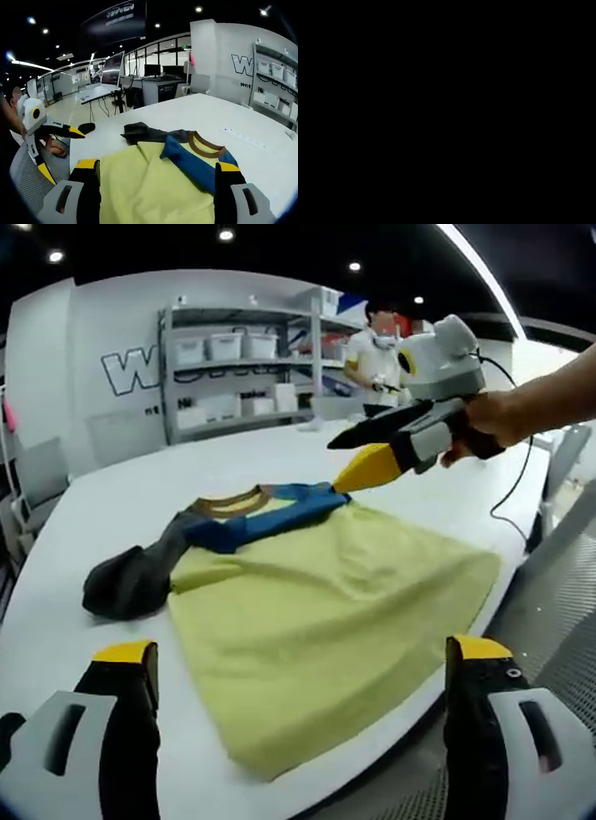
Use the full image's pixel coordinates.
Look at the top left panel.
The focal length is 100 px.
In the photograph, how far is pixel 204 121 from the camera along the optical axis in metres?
0.443

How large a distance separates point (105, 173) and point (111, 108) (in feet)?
9.783

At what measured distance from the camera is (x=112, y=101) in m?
3.606

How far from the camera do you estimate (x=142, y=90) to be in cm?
253.0

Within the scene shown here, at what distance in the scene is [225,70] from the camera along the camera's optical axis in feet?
5.875

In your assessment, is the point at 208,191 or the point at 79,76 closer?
the point at 208,191

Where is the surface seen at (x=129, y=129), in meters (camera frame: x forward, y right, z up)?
(0.367, -0.073, -0.064)

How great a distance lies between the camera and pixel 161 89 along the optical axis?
220.0 cm

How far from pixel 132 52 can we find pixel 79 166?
21.530ft

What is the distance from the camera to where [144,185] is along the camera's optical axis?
0.175m

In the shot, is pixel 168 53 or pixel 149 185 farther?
pixel 168 53

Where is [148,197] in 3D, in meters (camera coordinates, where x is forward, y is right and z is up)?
(0.153, -0.004, -0.171)

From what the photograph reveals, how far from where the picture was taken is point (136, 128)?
36.0 centimetres

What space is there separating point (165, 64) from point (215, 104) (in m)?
3.754

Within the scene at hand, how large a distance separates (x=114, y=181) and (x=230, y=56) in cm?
284.9

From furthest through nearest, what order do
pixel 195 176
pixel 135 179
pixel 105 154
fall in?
pixel 105 154, pixel 135 179, pixel 195 176

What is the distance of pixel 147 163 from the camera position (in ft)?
0.798
